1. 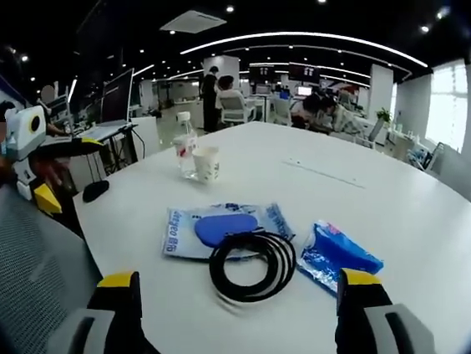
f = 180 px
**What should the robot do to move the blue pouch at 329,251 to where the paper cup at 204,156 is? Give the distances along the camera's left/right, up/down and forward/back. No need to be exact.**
Left by 214 millimeters; up by 175 millimeters; forward by 167 millimeters.

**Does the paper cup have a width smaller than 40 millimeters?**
No.

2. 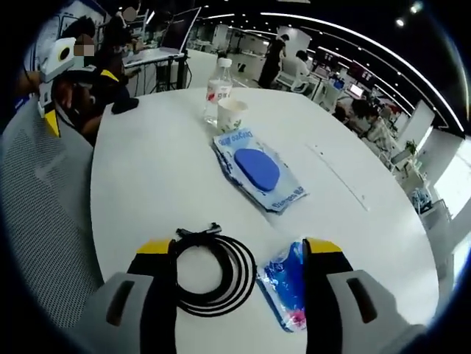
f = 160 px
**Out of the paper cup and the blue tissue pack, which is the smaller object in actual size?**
The paper cup.

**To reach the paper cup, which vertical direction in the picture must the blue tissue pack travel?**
Up.

